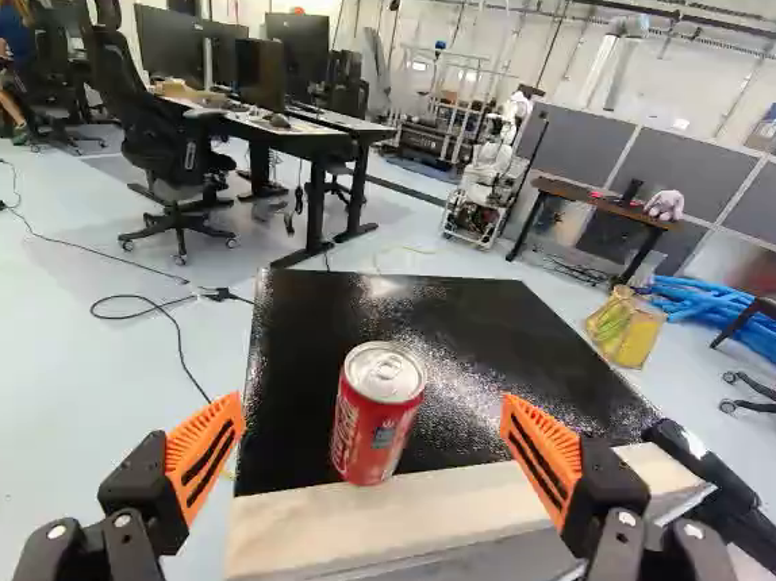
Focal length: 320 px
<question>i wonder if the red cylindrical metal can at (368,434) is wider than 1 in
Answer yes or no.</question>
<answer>Yes.</answer>
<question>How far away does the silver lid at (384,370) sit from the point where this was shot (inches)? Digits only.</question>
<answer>8.4</answer>
